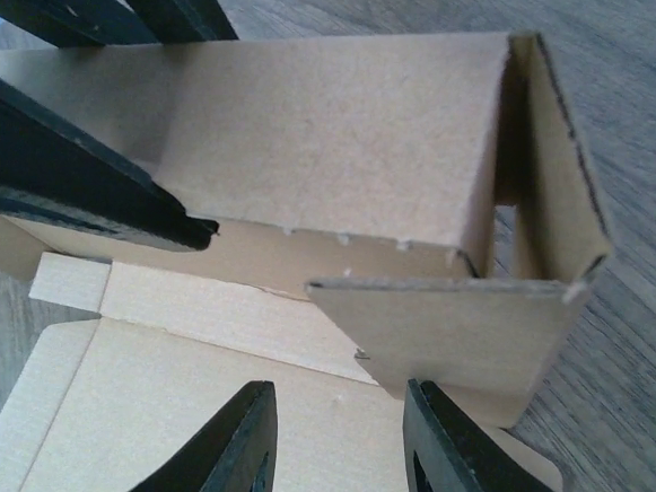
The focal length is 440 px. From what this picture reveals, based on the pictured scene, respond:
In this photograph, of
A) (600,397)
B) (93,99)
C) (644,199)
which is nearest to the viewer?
(93,99)

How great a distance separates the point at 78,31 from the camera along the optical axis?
0.267 ft

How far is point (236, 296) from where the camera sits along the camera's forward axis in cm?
21.0

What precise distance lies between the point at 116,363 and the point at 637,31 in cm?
30.0

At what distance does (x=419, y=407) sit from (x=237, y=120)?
0.061 meters

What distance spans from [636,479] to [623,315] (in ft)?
0.173

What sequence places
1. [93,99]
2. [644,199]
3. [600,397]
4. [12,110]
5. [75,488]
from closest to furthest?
[12,110] → [93,99] → [600,397] → [644,199] → [75,488]

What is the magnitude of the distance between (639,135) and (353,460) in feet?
0.579

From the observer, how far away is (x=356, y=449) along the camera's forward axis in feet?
0.539

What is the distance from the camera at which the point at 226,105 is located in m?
0.066

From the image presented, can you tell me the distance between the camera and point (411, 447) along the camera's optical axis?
0.093 metres

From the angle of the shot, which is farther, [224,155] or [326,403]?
[326,403]

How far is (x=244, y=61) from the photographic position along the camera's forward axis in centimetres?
6.8

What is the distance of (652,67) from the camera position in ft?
0.640

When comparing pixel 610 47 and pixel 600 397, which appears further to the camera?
pixel 610 47

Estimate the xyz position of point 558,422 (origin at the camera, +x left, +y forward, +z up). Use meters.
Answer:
(-0.078, 0.146, -0.060)

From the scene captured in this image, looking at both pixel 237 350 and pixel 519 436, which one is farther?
pixel 237 350

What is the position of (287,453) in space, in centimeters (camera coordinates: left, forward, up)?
(1.6, 17.2, -8.1)

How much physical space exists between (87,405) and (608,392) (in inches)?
8.83

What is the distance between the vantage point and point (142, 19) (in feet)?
0.241

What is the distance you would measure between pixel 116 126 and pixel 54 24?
0.027m

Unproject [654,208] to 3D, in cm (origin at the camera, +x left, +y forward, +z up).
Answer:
(-12.6, 16.7, 1.5)

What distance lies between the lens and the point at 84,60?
0.084 meters
